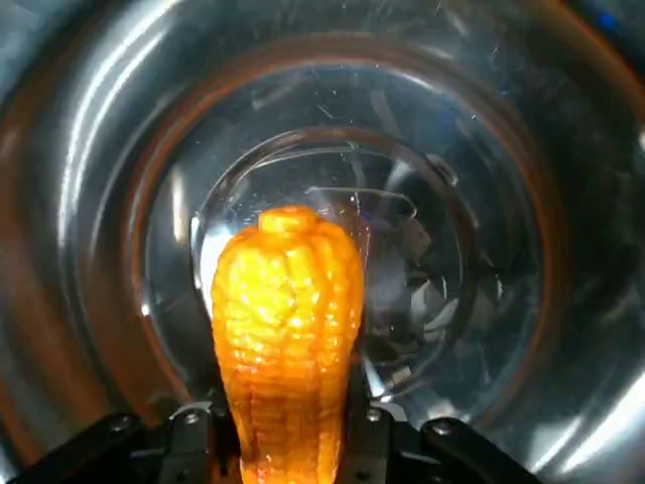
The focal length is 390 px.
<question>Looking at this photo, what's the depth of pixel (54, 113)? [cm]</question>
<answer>20.6</answer>
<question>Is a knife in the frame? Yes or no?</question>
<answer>no</answer>
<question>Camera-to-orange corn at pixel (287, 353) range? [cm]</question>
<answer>8.4</answer>
